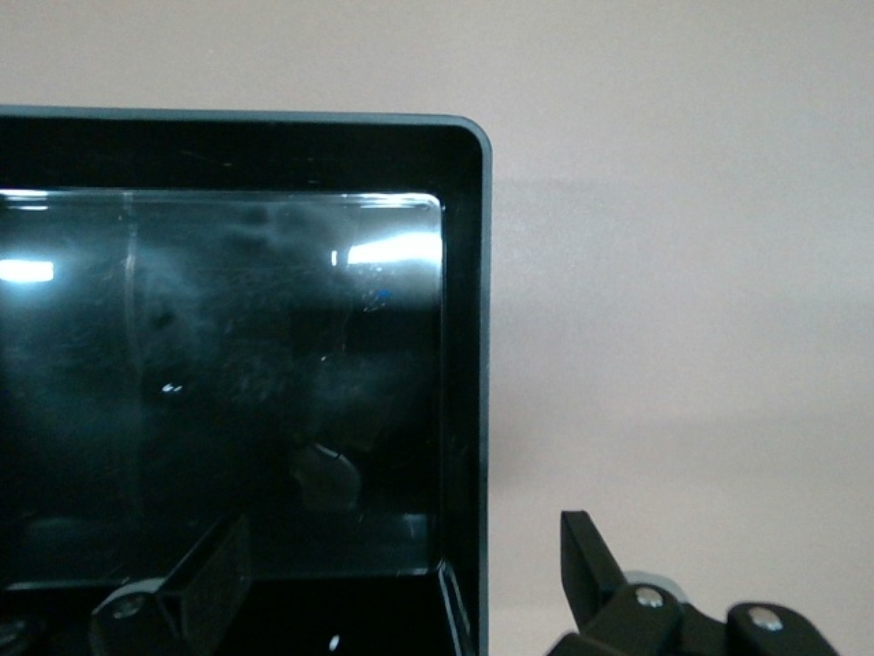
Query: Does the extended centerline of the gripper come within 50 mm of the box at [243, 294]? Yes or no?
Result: No
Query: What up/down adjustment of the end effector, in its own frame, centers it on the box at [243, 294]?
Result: 64 mm up
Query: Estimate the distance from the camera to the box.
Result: 295 mm
